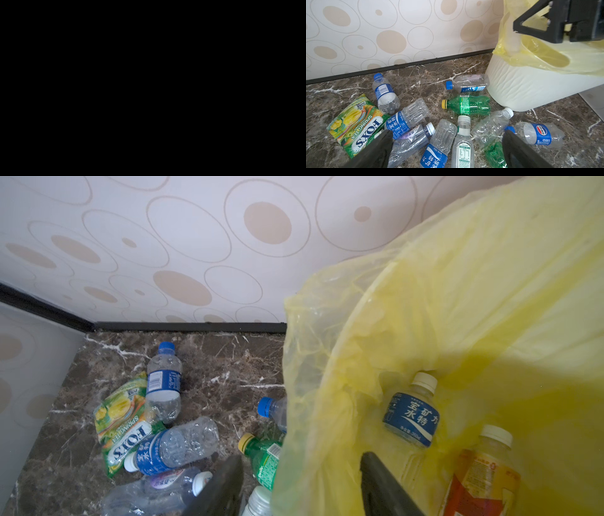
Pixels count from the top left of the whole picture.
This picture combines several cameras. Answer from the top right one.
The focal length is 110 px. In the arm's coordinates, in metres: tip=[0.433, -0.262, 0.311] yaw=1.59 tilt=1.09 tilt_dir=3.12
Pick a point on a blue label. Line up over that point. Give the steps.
Blue label: pixel (437, 156)
Going straight down, the gripper lands at: (440, 152)
Gap right in the image ≈ -0.008 m
Gap up in the image ≈ -0.008 m
Image right, in the arm's axes = (cos(yaw), sin(yaw)) = (cos(1.59), sin(1.59)) = (-0.019, 1.000)
Image up, in the arm's axes = (-sin(yaw), cos(yaw)) = (-1.000, -0.019)
Move = gap right × image right + gap up × image up = -0.008 × (-0.019, 1.000) + (-0.008) × (-1.000, -0.019) = (0.008, -0.008) m
New position = tip + move = (0.433, -0.262) + (0.008, -0.008) = (0.441, -0.270) m
Length of the move = √(0.008² + (-0.008)²) = 0.011 m
Lined up already (within 0.02 m)? 0.011 < 0.02, so yes
